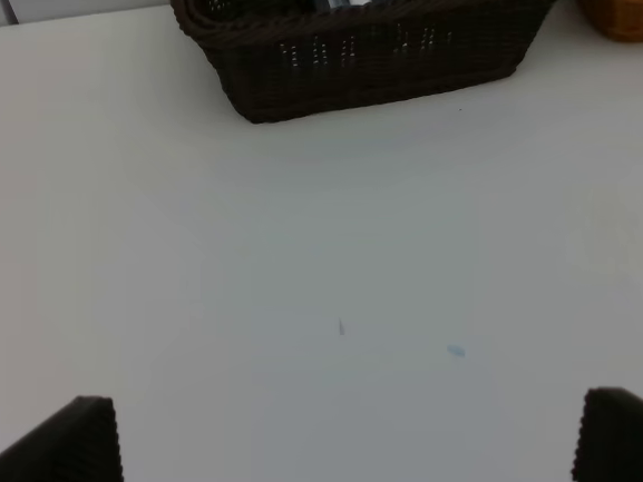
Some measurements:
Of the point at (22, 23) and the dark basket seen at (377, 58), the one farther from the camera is the point at (22, 23).
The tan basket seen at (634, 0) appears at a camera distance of 538 mm.
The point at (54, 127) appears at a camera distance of 542 mm.
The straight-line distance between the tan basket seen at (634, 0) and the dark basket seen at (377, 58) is 215 mm.
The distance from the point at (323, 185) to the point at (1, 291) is 229 mm.
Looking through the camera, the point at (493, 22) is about 501 mm away.
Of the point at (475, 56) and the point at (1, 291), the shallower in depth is the point at (1, 291).
